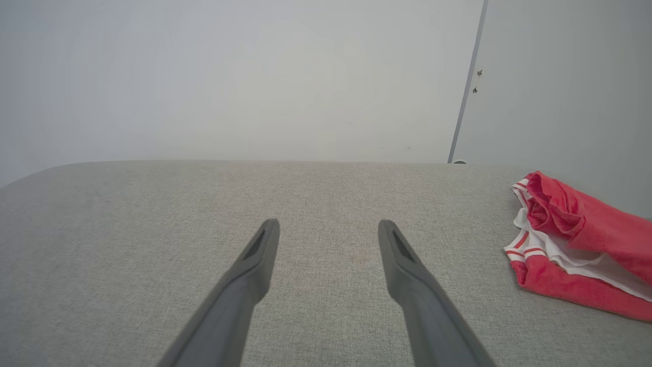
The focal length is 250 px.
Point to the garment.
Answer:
(575,245)

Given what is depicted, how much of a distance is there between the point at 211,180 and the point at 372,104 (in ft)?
1.264

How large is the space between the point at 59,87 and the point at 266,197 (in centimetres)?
70.0

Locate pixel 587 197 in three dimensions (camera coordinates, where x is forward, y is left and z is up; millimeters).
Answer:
(251, -268, -15)

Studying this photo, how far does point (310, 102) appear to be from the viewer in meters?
0.589

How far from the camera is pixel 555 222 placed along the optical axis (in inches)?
8.71

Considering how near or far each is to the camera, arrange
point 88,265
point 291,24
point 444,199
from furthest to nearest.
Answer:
point 291,24 > point 444,199 > point 88,265

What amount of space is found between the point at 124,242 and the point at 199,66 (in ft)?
1.458

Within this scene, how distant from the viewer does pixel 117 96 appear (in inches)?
23.88

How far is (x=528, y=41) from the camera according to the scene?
53.5cm

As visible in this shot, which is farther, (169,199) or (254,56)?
(254,56)

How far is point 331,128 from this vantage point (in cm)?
61.6

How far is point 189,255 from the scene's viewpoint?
251mm

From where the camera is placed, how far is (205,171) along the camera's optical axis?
42.1 cm

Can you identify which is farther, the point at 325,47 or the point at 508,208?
the point at 325,47

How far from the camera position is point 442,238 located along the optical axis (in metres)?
0.261

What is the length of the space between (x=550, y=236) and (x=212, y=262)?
315mm

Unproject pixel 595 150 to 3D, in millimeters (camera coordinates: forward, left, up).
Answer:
(635, -702, 83)
